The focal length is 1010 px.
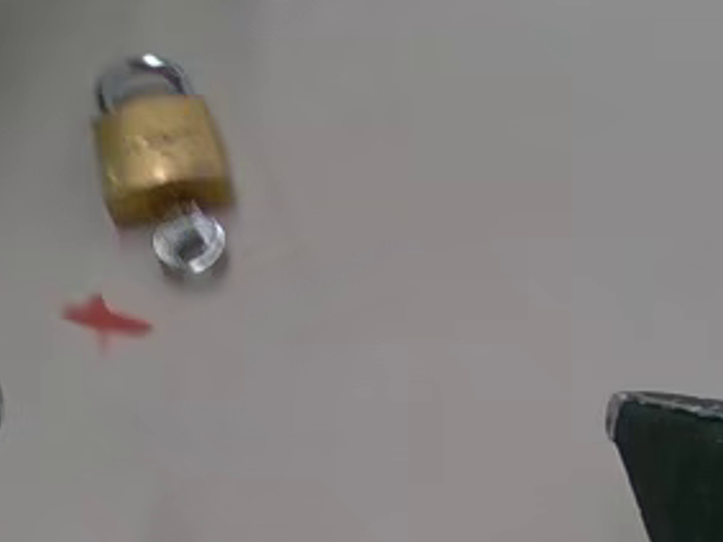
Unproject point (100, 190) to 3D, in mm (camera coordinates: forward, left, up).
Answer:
(208, 54, 17)

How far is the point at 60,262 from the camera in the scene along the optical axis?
7.69 inches

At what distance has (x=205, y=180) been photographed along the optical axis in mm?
196

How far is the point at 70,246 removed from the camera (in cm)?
19.8

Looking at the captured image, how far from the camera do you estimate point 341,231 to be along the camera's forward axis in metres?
0.200

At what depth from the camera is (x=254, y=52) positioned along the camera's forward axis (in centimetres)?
23.3

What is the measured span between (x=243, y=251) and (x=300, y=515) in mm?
59

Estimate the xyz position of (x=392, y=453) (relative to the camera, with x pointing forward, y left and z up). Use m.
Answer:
(0.166, -0.005, -0.030)

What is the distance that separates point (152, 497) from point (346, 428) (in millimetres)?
34

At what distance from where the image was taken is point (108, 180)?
0.194m

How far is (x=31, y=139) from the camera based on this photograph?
216mm

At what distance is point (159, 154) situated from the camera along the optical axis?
0.194 m

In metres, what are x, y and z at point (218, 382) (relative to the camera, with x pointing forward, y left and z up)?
(0.176, 0.025, -0.020)

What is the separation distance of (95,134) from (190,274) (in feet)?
0.121

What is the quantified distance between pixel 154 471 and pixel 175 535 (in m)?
0.013

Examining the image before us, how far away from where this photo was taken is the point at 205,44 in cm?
23.5
